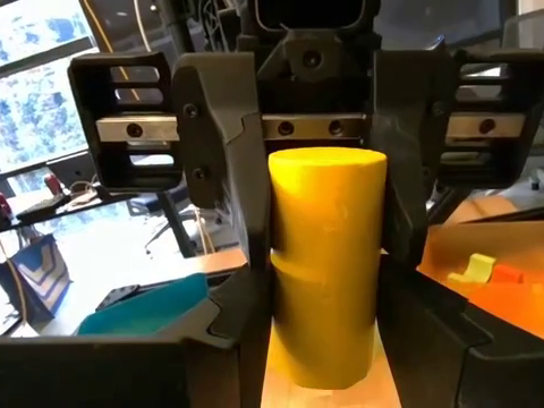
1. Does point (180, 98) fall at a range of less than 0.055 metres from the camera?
No
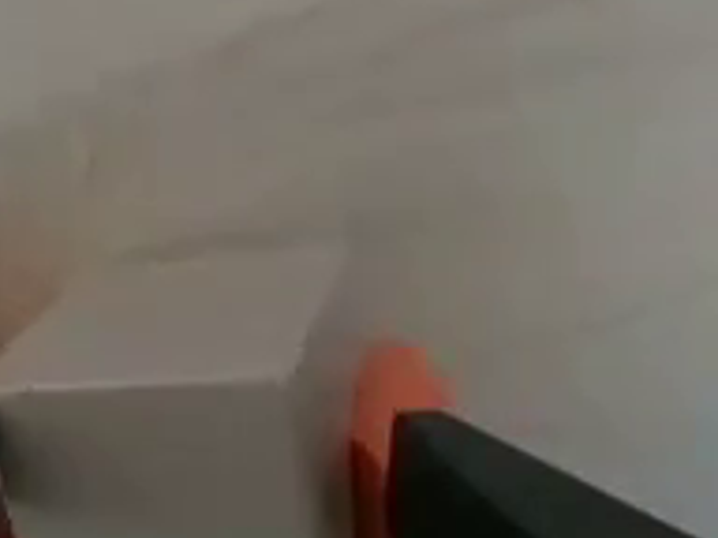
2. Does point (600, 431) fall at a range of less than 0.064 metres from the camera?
No
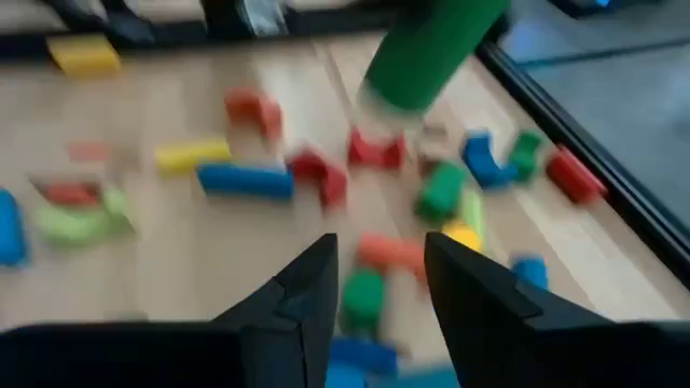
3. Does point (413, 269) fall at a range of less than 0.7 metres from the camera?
Yes
